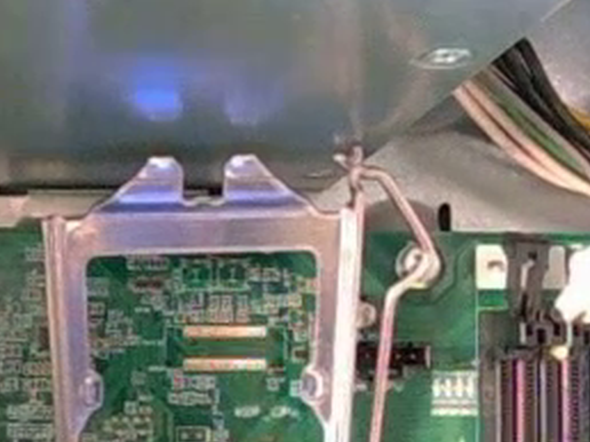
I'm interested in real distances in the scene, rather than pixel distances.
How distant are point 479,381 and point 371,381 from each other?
0.021 meters

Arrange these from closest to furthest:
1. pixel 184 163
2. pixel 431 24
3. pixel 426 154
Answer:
pixel 431 24 < pixel 184 163 < pixel 426 154

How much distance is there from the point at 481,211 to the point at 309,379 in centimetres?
5.2

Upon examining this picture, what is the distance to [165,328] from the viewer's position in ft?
0.522

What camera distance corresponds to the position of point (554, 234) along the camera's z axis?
171 millimetres

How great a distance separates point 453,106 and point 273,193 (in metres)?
0.056

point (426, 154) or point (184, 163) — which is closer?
point (184, 163)

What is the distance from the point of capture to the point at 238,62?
3.96 inches

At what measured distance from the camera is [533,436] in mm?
165

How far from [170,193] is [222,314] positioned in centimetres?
3.5

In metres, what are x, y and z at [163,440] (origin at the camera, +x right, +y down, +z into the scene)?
(-0.023, 0.039, 0.156)

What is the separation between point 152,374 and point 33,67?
2.89 inches

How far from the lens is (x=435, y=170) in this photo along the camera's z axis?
18.3 cm

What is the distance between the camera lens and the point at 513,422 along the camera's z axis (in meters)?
0.164

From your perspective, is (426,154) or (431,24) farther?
(426,154)

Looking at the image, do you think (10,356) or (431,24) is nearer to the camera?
(431,24)

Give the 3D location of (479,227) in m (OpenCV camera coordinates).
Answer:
(0.035, 0.002, 0.183)

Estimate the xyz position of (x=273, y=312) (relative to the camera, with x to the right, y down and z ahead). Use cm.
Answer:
(-0.4, 1.6, 16.3)

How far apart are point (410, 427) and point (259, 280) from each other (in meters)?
0.038

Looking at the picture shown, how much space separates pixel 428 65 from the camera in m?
0.105

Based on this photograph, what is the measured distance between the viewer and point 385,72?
106mm

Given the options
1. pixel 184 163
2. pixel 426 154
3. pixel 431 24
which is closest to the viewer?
pixel 431 24

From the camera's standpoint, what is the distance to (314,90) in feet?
0.368
